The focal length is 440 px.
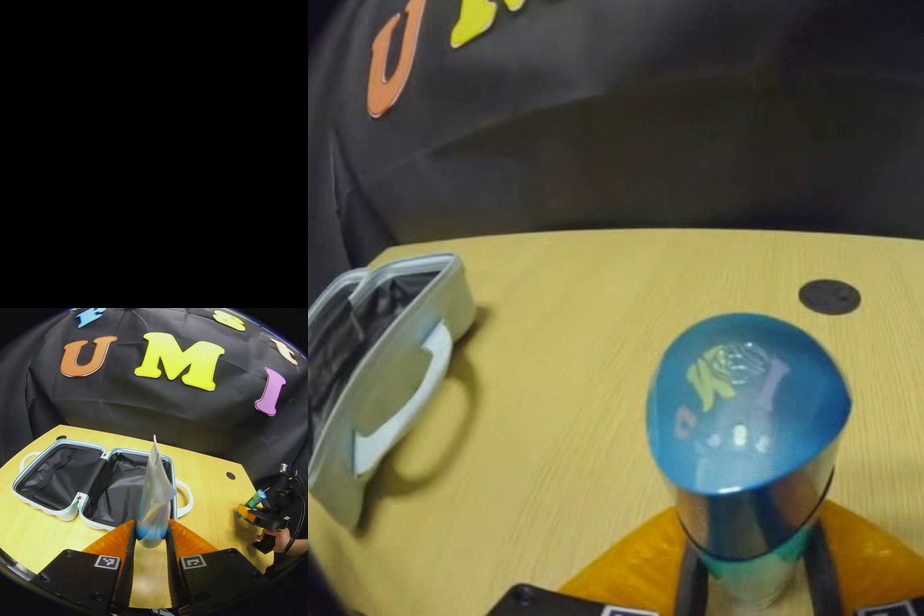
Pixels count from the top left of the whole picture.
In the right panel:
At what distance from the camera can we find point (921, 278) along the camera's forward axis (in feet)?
1.23

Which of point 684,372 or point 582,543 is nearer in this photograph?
point 684,372

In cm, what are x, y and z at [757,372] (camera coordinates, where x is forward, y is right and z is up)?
(7.0, 2.3, -1.2)

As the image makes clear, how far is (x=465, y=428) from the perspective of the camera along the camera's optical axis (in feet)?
1.04

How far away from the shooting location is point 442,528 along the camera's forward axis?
239 mm

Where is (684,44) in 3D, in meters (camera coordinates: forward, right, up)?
(0.449, 0.054, 0.368)

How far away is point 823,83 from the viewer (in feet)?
1.37

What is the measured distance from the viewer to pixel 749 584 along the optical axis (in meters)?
0.10

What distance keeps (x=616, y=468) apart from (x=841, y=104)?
1.643ft

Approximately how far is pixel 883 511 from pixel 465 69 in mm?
782

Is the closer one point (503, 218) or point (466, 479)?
point (466, 479)

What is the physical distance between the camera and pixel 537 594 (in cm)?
7.9

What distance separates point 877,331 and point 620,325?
0.746ft

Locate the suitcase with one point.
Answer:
(365,384)

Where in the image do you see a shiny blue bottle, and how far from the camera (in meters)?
(746, 423), 0.065 meters

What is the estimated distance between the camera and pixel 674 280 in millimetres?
453

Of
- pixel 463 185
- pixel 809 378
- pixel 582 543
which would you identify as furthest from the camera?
pixel 463 185

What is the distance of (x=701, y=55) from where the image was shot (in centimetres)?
45.1

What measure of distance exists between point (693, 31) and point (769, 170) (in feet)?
0.77
